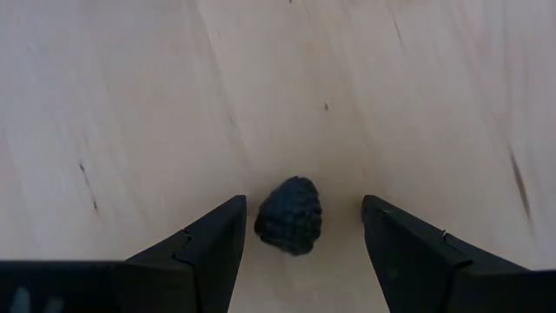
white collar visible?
nope
Depth reading at pixel x=309, y=254 in cm? Number only.
11
Find the depth of pixel x=160, y=199. Answer in cm. Number only.
11
Can you see the dark purple-black berry?
yep
